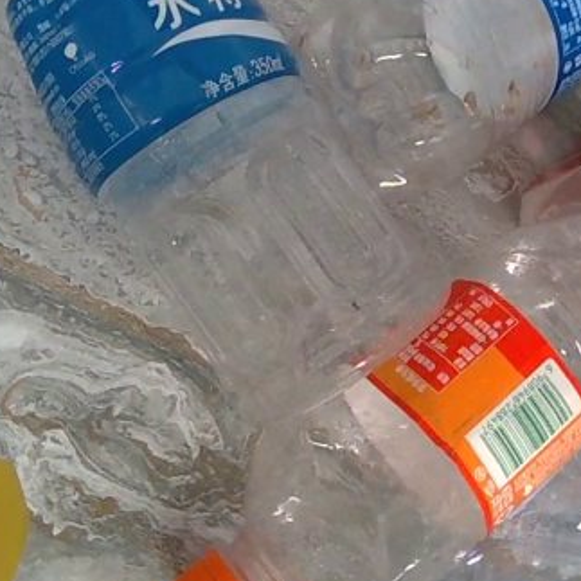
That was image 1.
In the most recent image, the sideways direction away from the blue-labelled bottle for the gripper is right.
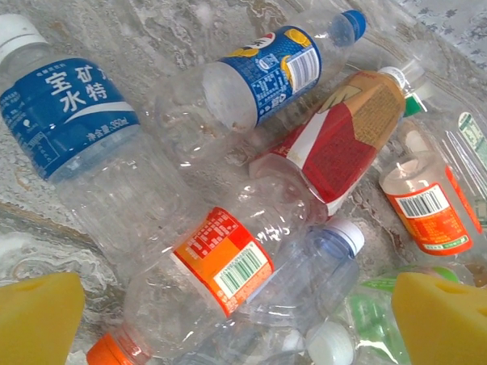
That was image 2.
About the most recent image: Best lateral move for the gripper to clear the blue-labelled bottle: right.
